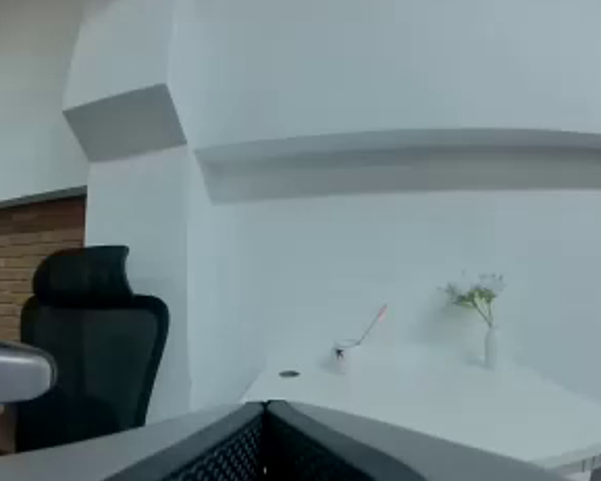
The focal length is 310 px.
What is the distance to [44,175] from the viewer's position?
103.6cm

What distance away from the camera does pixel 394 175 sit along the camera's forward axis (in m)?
1.055

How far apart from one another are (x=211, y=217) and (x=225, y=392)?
0.620 m

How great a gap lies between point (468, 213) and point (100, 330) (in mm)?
1189

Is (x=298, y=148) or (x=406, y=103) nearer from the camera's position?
(x=406, y=103)

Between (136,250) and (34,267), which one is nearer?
(136,250)

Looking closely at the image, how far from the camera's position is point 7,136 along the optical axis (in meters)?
1.089

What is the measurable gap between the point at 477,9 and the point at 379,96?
574mm

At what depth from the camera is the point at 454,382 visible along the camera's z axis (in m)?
0.790

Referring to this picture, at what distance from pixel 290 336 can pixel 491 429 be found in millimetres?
651

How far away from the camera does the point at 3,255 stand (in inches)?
45.98

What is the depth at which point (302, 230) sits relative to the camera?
1059 millimetres

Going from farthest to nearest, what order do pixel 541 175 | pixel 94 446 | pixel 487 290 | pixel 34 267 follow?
pixel 34 267 → pixel 541 175 → pixel 487 290 → pixel 94 446

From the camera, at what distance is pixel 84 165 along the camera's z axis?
101.7 centimetres

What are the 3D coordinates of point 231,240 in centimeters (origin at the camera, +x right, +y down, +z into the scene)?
(-23.9, -0.1, 107.5)

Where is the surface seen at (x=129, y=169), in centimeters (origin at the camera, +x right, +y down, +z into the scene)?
(-56.5, -24.2, 94.5)

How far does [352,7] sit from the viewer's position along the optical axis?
97.4 centimetres

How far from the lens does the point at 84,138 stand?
908mm

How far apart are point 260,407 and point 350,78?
102.9 centimetres

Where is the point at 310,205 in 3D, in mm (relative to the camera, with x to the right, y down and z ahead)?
(36, -121, 1067)

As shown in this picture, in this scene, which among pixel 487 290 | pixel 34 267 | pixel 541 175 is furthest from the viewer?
pixel 34 267

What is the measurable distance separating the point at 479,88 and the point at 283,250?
83.4cm
